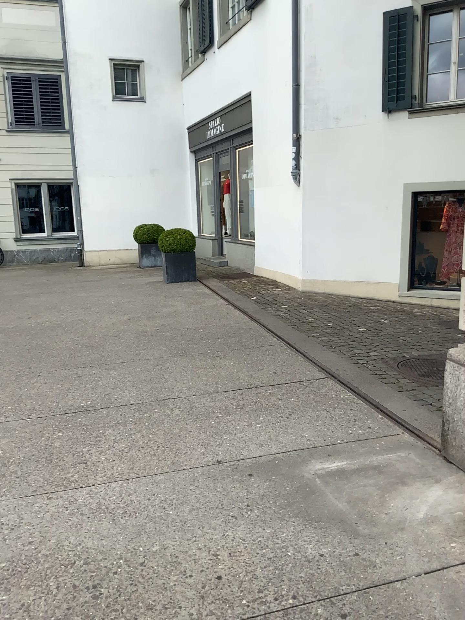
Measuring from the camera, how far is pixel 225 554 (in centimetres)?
215

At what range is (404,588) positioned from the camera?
1915 mm

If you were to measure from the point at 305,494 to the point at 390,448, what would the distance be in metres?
0.70

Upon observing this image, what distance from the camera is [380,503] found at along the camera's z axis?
2.45 meters

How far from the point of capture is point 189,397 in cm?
396

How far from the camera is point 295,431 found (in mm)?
3287

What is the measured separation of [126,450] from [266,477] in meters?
0.91

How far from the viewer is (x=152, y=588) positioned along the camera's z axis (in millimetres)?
1988

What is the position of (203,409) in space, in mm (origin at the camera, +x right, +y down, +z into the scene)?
(-202, 766, 3719)

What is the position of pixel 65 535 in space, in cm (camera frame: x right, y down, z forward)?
(-75, 105, 234)

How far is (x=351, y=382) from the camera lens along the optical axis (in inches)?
159

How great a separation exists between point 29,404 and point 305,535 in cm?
256

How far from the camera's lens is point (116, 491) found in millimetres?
2684

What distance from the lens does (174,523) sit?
7.84 feet

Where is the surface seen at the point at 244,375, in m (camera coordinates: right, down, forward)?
(0.11, 0.62, 4.40)

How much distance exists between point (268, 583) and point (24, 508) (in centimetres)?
132
